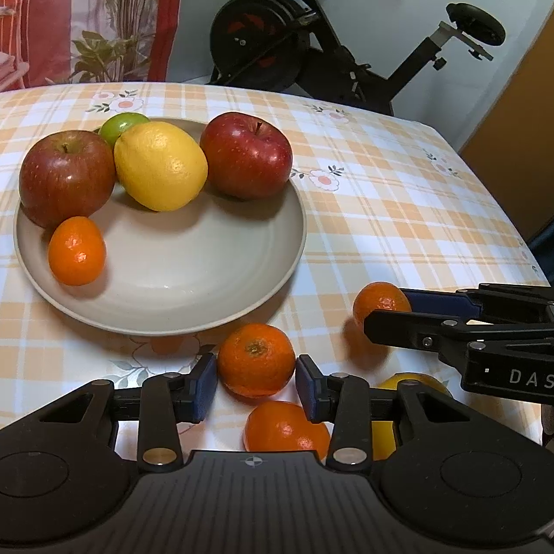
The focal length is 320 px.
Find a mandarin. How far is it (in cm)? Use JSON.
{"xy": [256, 360], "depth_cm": 14.1}
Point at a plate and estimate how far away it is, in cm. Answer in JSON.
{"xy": [175, 295], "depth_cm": 18.7}
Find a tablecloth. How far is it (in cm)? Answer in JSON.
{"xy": [391, 217], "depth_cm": 28.5}
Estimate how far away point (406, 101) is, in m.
1.095
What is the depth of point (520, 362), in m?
0.085
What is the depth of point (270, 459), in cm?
6.1
